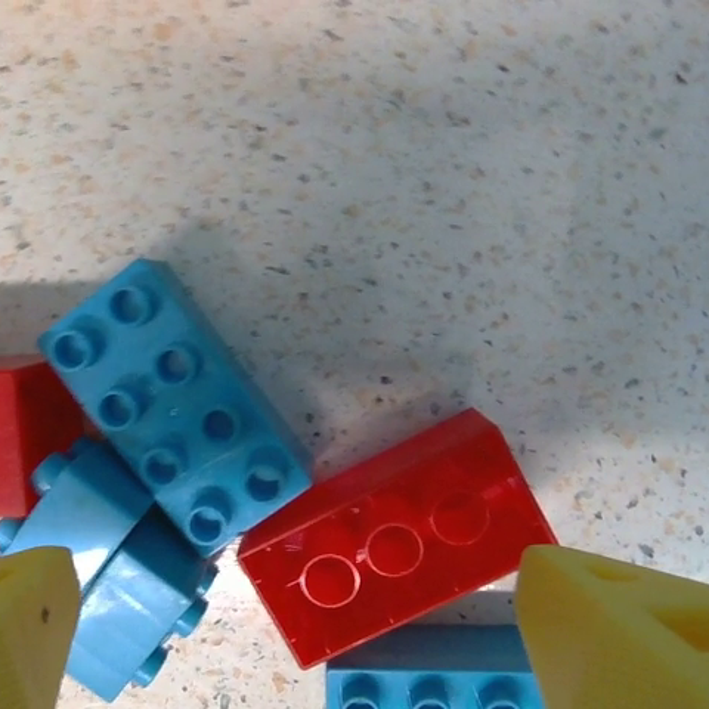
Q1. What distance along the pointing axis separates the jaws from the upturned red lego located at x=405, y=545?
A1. 2.8 centimetres

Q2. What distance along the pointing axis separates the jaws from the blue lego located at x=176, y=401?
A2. 4.3 centimetres

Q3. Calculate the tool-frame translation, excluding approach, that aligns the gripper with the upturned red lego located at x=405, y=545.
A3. right 2.5 centimetres / down 2.1 centimetres

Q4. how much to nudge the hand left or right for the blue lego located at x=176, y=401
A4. left 2.6 centimetres

